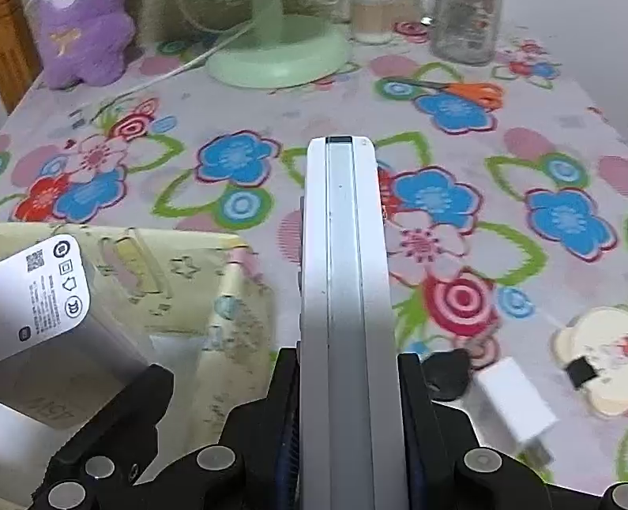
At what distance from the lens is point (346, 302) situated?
106 millimetres

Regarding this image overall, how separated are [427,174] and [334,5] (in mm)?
349

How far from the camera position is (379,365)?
9.6 centimetres

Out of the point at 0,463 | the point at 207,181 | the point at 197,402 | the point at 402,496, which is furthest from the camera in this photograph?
the point at 207,181

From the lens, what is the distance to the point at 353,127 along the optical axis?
1.462ft

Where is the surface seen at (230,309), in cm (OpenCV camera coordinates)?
(-3.6, 2.3, 20.3)

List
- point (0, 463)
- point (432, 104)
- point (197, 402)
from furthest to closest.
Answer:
point (432, 104), point (0, 463), point (197, 402)

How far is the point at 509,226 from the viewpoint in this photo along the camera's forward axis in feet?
1.162

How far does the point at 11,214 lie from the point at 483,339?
420 millimetres

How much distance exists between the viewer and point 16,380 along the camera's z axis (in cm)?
10.4

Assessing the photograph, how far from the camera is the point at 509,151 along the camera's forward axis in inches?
16.32

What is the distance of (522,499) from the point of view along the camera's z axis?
0.212 ft

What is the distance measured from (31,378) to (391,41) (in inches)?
22.78

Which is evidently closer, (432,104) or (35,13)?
(432,104)

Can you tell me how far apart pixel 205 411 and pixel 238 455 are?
0.100 m

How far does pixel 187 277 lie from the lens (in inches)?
9.64

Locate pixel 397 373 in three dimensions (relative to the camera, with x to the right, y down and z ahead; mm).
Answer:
(17, 24, 95)

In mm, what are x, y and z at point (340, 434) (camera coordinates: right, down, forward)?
(5, 34, 88)

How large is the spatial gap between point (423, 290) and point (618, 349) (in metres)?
0.139

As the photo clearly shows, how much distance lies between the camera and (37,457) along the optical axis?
0.243 metres

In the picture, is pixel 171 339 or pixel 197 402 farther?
pixel 171 339

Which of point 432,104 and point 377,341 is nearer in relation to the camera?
point 377,341

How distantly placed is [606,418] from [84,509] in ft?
0.944
